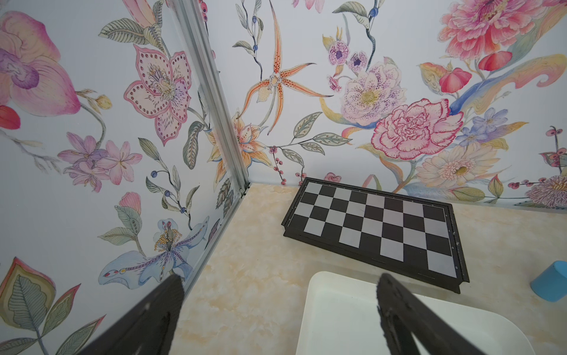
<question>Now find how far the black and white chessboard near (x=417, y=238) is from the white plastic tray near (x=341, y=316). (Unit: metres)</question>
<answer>It comes to 0.188 m.</answer>
